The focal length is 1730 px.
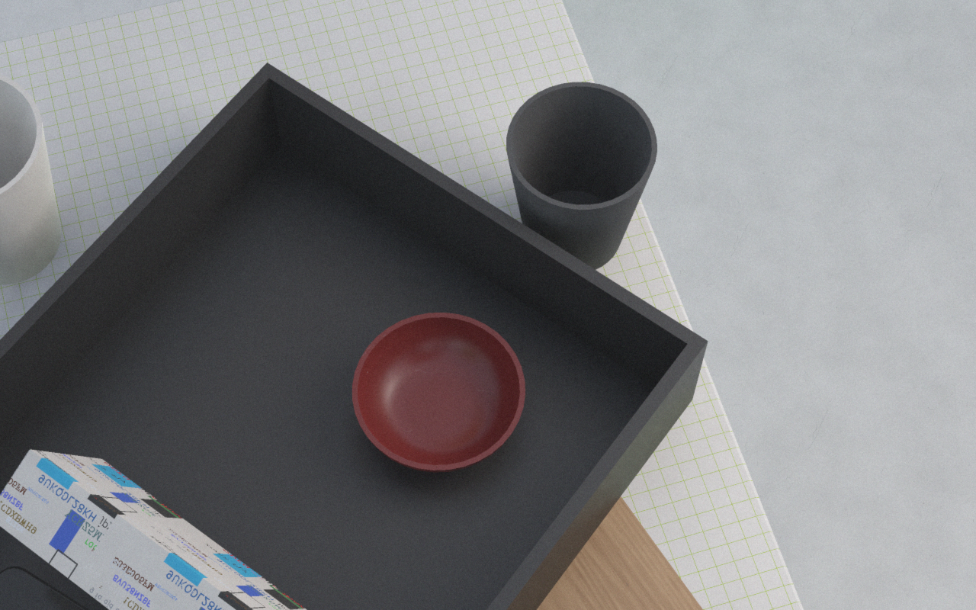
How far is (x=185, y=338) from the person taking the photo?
0.989 metres

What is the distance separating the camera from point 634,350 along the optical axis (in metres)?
0.956

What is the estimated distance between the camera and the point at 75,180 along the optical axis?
1.042 metres

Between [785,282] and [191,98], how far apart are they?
40.02 inches

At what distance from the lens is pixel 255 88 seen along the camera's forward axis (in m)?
0.982

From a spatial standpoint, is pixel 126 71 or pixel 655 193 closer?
pixel 126 71

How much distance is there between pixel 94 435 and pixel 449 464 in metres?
0.202

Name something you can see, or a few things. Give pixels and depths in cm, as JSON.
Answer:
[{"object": "bowl", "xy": [438, 392], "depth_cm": 97.0}]

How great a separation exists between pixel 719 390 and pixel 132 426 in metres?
1.018

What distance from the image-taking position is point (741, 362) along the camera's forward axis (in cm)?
189.3

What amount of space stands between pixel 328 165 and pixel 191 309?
118 millimetres

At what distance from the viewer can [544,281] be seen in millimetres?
961

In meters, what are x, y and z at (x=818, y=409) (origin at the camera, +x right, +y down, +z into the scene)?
(0.357, 0.113, 1.867)

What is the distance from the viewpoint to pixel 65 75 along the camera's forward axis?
1.077 m

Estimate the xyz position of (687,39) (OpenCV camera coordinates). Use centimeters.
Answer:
(24.1, -32.1, 209.1)

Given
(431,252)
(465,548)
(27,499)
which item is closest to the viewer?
(27,499)

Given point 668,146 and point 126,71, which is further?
point 668,146

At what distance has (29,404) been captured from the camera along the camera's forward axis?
0.958 m
